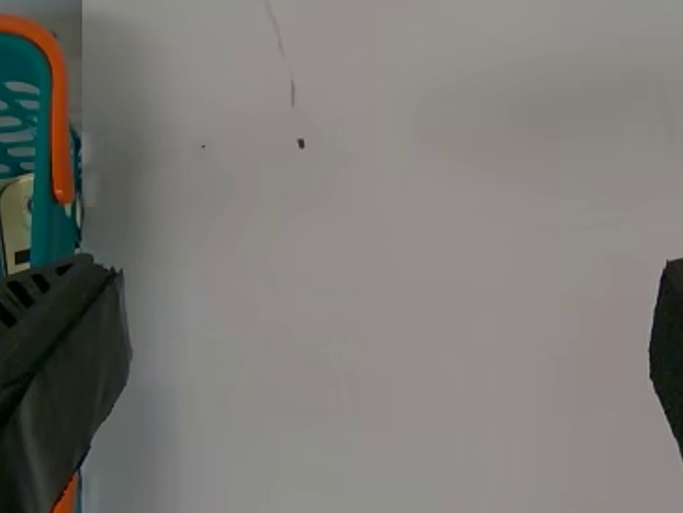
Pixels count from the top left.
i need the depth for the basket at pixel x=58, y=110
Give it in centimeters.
Depth: 38.5 centimeters.
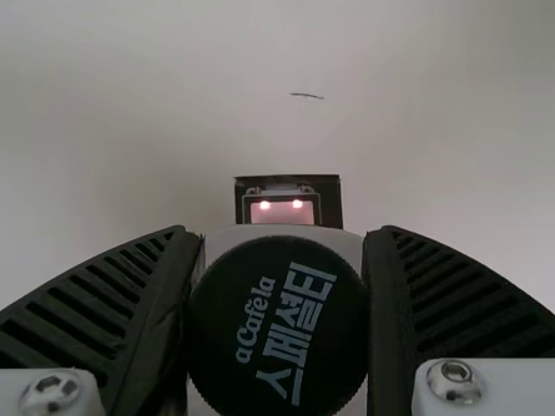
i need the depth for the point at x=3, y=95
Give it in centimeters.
Depth: 32.2 centimeters.
